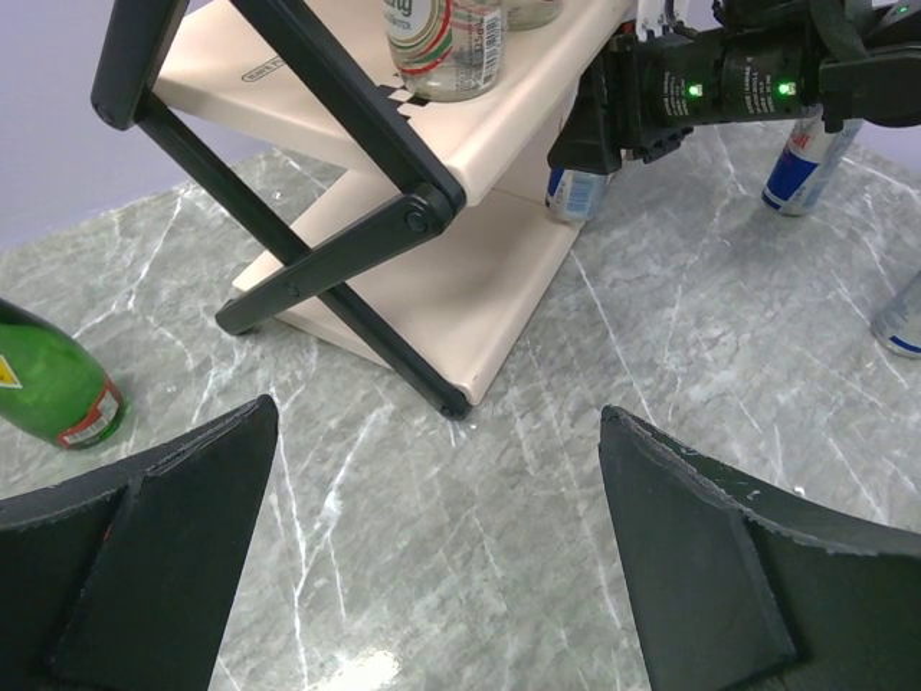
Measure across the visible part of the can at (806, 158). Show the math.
Physical span ≈ 5.2 cm
Endpoints: (784, 146), (832, 173)
Apparent span = √((832 − 784)² + (173 − 146)²) = 55 px
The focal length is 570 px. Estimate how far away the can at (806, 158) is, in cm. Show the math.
Distance from the camera = focal length × physical span ÷ apparent span = 570 × 5.2 ÷ 55 = 53.9 cm
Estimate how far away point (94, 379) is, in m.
0.418
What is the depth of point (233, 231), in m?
0.590
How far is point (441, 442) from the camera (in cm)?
44.0
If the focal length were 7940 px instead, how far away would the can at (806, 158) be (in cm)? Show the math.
Distance from the camera = focal length × physical span ÷ apparent span = 7940 × 5.2 ÷ 55 = 750.7 cm
